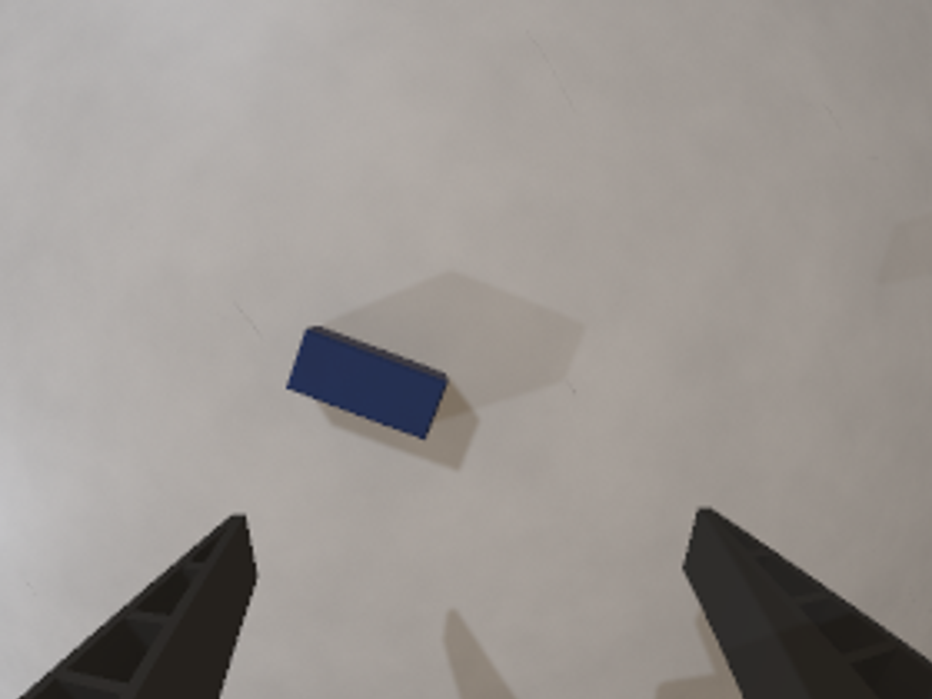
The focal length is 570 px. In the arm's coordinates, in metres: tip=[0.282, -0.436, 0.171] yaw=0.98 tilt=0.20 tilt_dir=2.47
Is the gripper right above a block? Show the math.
Block: pixel (367, 381)
Going straight down, the gripper lands at: (453, 442)
Gap right in the image ≈ -0.030 m
Gap up in the image ≈ 0.028 m
Image right, in the arm's axes = (cos(yaw), sin(yaw)) = (cos(0.98), sin(0.98)) = (0.557, 0.830)
Image up, in the arm's axes = (-sin(yaw), cos(yaw)) = (-0.830, 0.557)
Move = gap right × image right + gap up × image up = -0.030 × (0.557, 0.830) + 0.028 × (-0.830, 0.557) = (-0.040, -0.009) m
Target = tip + move = (0.282, -0.436) + (-0.040, -0.009) = (0.242, -0.445) m
Distance to move = √((-0.040)² + (-0.009)²) = 0.041 m
Lined up (within 0.02 m)? 0.041 ≥ 0.02, so no
